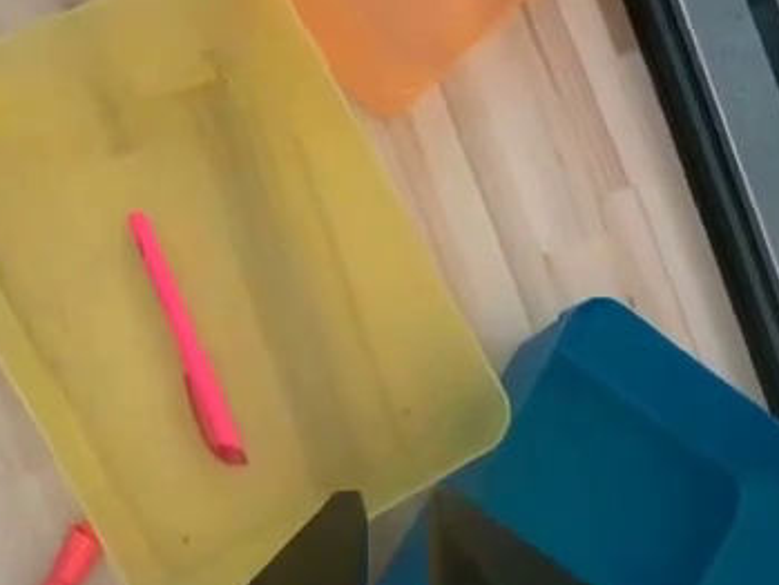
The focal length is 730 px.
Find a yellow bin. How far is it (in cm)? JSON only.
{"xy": [157, 106], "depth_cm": 37.6}
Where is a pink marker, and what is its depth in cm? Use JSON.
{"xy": [202, 385], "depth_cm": 36.2}
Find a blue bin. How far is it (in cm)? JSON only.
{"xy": [664, 487], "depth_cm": 42.2}
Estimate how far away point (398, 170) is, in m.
0.403
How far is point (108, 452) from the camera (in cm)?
36.0
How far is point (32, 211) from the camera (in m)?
0.361
